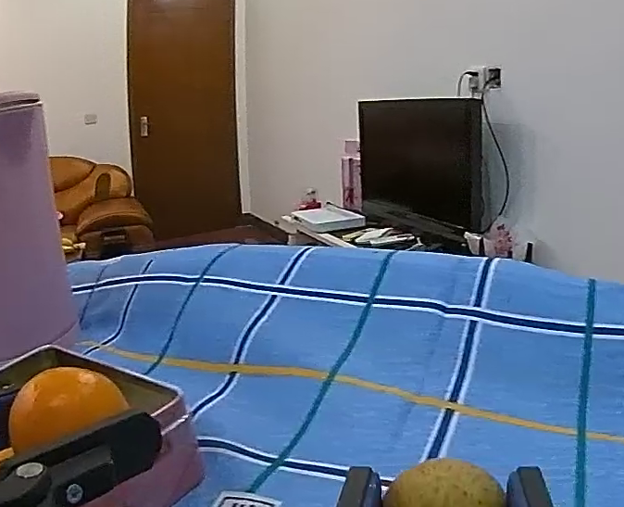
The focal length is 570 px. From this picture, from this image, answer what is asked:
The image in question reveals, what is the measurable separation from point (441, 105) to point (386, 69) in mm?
675

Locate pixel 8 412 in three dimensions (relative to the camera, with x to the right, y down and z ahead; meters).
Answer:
(-0.102, 0.046, 0.162)

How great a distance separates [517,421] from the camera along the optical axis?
298 mm

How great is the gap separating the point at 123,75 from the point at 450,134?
321.1cm

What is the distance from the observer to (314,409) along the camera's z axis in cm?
33.3

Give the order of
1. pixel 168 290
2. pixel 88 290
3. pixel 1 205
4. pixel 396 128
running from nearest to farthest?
pixel 1 205 < pixel 168 290 < pixel 88 290 < pixel 396 128

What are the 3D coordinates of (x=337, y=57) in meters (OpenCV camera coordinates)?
(0.097, -1.028, 2.880)

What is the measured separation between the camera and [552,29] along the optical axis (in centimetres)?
152.0

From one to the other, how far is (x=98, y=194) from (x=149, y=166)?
0.72 m

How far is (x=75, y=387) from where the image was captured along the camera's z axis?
155 millimetres

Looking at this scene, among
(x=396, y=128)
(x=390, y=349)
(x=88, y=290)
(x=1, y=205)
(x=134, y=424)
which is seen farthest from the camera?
(x=396, y=128)

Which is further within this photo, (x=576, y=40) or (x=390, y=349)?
(x=576, y=40)

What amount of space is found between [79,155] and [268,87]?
155.2 centimetres

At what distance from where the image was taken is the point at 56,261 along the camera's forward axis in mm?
485

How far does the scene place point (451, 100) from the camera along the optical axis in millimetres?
1814

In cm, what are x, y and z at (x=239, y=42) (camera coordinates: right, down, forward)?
(-65.4, -173.0, 444.9)

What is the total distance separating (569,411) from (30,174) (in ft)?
1.48

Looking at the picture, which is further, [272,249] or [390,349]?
[272,249]

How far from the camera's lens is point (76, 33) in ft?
12.97

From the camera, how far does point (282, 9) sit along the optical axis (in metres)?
3.56

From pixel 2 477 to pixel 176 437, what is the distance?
15.6cm

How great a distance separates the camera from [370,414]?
321mm

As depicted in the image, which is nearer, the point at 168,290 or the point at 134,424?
the point at 134,424
